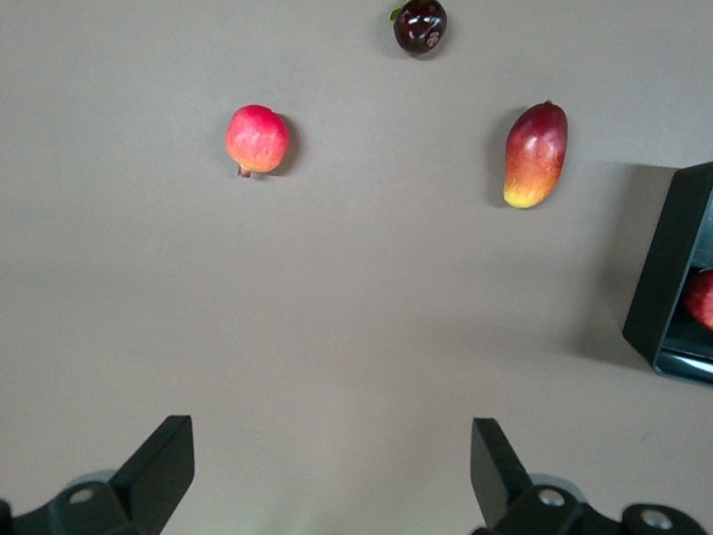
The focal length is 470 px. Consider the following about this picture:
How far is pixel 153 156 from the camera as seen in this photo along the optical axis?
64.0 centimetres

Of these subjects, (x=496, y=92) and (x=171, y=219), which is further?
(x=171, y=219)

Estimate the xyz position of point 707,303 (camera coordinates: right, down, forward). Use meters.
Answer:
(0.396, 0.041, 0.525)

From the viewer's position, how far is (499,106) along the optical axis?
0.576m

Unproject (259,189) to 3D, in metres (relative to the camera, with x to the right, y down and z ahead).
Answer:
(-0.129, -0.103, 0.630)

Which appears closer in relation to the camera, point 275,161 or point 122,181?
point 275,161

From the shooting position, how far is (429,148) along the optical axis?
594 mm

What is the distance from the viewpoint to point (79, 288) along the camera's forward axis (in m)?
0.686

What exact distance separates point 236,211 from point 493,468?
1.862 ft

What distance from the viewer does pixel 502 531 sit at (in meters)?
0.088

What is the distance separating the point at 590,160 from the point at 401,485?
507mm

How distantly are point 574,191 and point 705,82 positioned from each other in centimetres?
18.8

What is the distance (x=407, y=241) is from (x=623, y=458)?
41.4 cm

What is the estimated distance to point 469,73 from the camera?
57.3 centimetres

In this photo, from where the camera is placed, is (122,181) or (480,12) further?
(122,181)

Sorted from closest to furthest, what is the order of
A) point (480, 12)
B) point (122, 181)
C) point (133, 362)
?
point (480, 12) < point (122, 181) < point (133, 362)

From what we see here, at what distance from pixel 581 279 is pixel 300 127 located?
40.9 cm

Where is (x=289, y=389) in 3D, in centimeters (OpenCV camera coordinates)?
(-9.4, 17.2, 67.3)

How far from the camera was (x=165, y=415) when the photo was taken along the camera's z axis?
705mm

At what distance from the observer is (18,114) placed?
25.68 inches

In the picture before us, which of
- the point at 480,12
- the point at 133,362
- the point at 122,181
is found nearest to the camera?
the point at 480,12

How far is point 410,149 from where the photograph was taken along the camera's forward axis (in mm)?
597

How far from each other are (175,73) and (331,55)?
209mm
